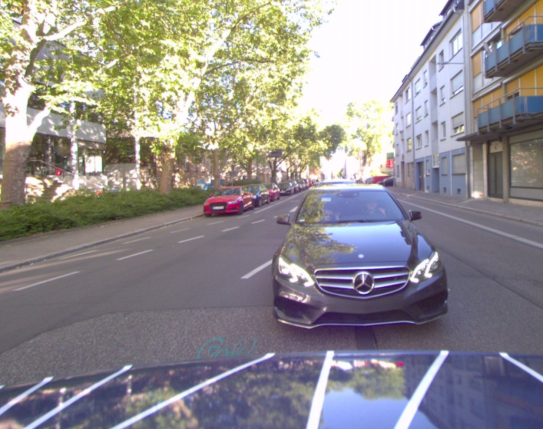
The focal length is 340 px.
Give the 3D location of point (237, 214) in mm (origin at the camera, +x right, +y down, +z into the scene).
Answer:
(-1396, -41, 16911)

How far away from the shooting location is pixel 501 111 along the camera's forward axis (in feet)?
40.9

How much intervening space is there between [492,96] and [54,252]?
19847 mm

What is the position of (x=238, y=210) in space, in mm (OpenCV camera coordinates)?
(-1338, -239, 16706)

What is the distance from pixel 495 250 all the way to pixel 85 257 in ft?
33.0

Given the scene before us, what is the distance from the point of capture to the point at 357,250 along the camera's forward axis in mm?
3544

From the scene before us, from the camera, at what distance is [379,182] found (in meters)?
55.3

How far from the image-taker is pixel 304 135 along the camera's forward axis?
40.4 meters

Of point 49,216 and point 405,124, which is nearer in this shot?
point 49,216

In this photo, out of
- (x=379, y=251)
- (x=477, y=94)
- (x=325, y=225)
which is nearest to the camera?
(x=379, y=251)

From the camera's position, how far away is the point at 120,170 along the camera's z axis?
4453cm

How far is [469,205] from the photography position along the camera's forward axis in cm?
1604

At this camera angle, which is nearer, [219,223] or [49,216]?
[49,216]

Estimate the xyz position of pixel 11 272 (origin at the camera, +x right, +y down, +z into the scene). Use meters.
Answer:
(-5.21, 1.13, 8.25)

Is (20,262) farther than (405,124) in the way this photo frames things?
No

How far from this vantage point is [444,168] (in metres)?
24.5

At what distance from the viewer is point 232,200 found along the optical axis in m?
16.8

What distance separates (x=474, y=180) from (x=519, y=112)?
27.4ft

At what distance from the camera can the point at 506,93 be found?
47.3 ft

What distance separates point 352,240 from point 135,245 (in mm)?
8495

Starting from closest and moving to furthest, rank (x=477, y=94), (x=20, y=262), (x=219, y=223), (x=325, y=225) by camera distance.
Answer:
(x=325, y=225) < (x=20, y=262) < (x=219, y=223) < (x=477, y=94)

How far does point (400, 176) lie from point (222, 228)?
35431 millimetres

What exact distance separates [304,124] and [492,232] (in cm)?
3590
